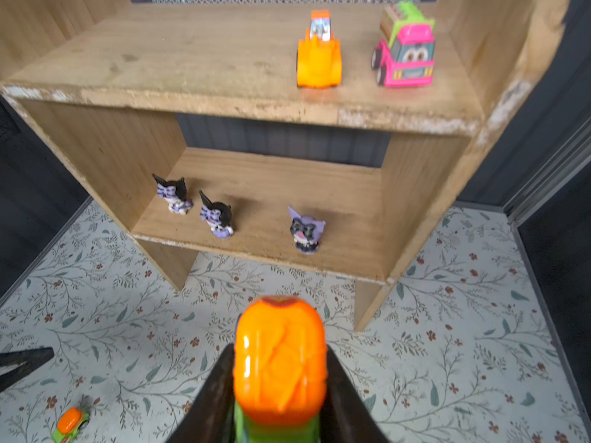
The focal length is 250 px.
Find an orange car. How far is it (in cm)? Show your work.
Pixel: (320, 48)
Edges: (298, 49), (340, 49)
Size in pixels = 340 - 298 = 42 px
Real size ~ 2.8 cm
Distance from the camera = focal length * real size / size in pixels = 250 * 2.8 / 42 = 16.7 cm
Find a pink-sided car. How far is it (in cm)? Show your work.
Pixel: (403, 63)
Edges: (372, 55), (433, 55)
Size in pixels = 433 - 372 = 61 px
Real size ~ 4.1 cm
Distance from the camera = focal length * real size / size in pixels = 250 * 4.1 / 61 = 16.8 cm
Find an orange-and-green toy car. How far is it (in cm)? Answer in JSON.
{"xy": [74, 420], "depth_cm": 39.6}
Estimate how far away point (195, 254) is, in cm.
59.3
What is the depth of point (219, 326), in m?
0.500
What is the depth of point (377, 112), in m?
0.159
